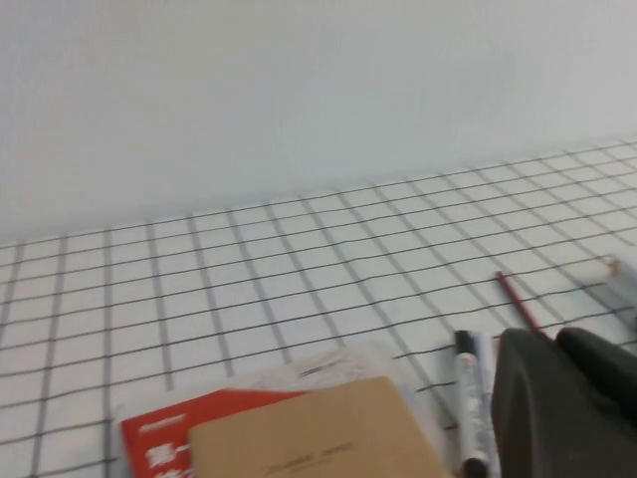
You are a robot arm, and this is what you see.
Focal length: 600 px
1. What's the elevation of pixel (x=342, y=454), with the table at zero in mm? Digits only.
37
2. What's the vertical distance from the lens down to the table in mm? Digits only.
325
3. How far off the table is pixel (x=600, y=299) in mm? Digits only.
0
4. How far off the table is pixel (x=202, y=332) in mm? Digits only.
0
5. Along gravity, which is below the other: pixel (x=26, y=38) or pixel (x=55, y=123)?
pixel (x=55, y=123)
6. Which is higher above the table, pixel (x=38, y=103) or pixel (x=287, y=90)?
pixel (x=38, y=103)
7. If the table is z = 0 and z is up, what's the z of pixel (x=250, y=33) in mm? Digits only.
200
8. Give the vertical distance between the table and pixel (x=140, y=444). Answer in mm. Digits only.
25
